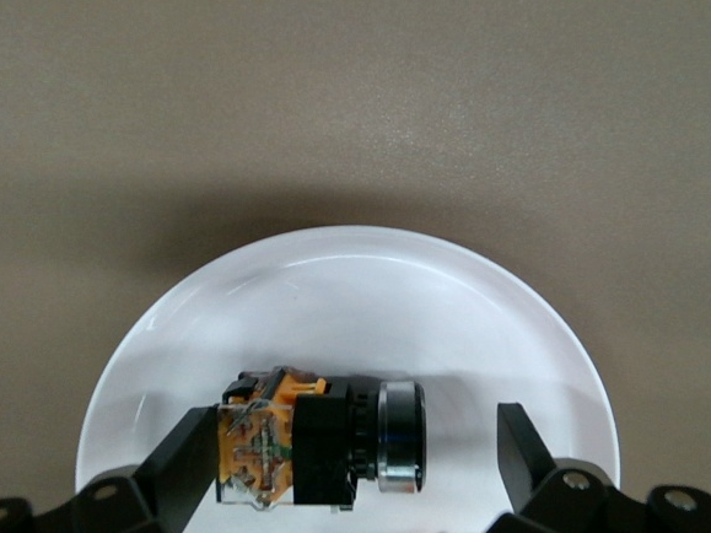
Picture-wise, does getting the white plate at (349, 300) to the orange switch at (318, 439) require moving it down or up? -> down
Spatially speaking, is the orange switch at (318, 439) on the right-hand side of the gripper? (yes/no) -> no
